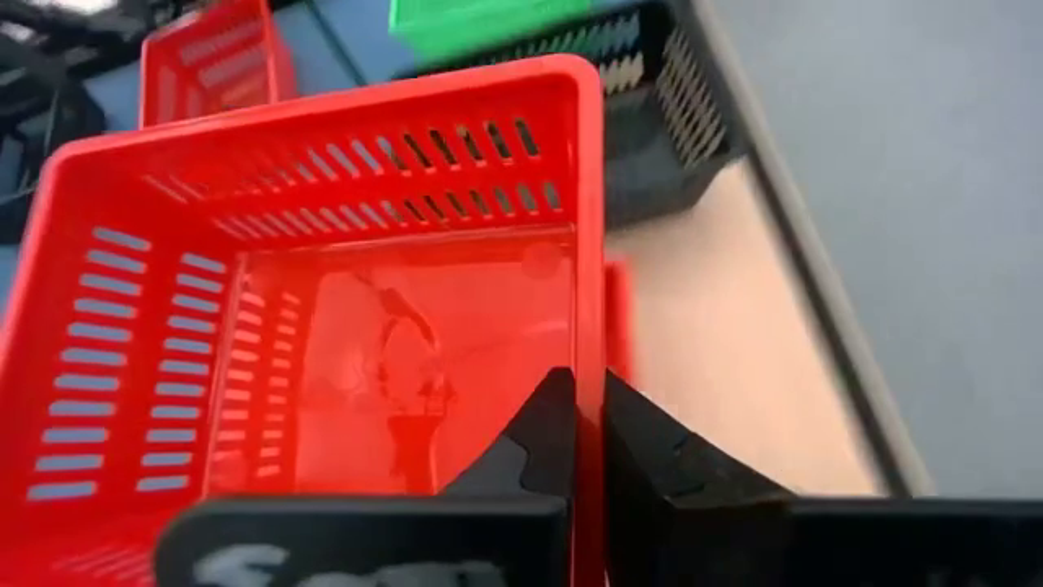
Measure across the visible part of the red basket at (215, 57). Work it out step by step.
Real size ≈ 11.8 cm
Edge pixels: (142, 71), (282, 45)
Size in the image = √((282 − 142)² + (71 − 45)²) = 142 px
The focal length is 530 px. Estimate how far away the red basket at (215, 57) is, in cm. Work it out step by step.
Distance from the camera = focal length × real size ÷ size in the image = 530 × 11.8 ÷ 142 = 44.0 cm
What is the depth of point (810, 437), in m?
0.212
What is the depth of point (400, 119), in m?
0.127
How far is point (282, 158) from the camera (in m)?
0.143
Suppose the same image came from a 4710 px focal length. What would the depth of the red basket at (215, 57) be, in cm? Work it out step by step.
Distance from the camera = focal length × real size ÷ size in the image = 4710 × 11.8 ÷ 142 = 391.4 cm
